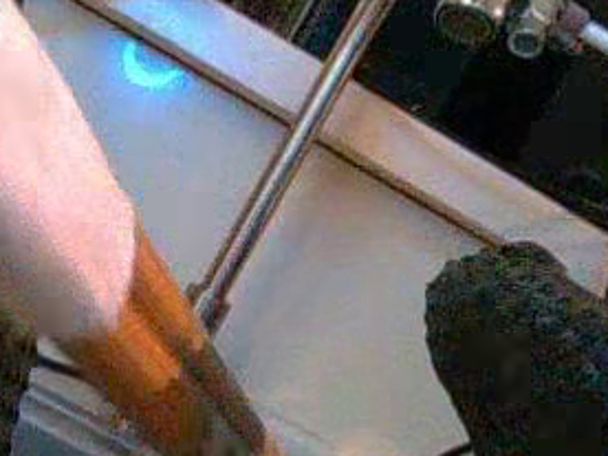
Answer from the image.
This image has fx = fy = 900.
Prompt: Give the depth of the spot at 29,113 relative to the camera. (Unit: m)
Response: It's about 0.061 meters away.

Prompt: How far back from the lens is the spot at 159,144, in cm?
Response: Approximately 51.1 centimeters.

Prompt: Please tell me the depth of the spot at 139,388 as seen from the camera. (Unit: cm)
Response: About 7.8 centimeters from the camera.

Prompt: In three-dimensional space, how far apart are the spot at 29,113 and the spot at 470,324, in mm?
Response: Around 52 millimeters.

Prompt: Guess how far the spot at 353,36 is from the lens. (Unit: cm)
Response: I'd estimate 47.1 centimeters.

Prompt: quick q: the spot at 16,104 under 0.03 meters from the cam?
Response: no

